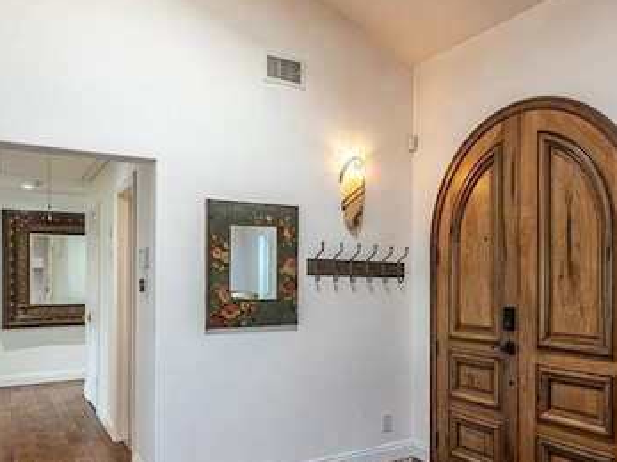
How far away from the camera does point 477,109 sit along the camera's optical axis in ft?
11.8

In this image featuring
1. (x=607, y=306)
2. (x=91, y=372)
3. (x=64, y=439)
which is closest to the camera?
(x=607, y=306)

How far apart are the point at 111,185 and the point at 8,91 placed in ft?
7.25

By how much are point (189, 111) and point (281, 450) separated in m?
2.10

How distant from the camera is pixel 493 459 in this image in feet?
10.6

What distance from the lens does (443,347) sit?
3.72 m

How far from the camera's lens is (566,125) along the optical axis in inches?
116

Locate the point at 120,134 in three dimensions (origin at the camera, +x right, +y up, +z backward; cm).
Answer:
(-97, 49, -323)

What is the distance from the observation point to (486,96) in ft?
11.6

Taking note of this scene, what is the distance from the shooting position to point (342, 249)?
383cm

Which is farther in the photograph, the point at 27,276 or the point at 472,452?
the point at 27,276

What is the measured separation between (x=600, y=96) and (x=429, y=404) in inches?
88.2

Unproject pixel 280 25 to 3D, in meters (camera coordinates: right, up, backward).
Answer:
(-0.15, 1.25, -3.72)

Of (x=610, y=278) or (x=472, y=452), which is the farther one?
(x=472, y=452)

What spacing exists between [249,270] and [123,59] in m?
1.31

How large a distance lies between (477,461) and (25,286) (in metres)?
6.16

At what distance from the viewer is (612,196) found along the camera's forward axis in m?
2.68

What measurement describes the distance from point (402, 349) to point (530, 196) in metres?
1.49

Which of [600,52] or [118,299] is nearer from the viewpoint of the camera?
[600,52]

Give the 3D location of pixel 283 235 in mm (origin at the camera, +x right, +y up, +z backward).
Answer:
(-138, -37, -3596)

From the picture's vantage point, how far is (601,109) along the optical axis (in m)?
2.80

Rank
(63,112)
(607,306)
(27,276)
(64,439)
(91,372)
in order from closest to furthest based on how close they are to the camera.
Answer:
(607,306) < (63,112) < (64,439) < (91,372) < (27,276)

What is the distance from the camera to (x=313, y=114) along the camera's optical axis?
3792mm
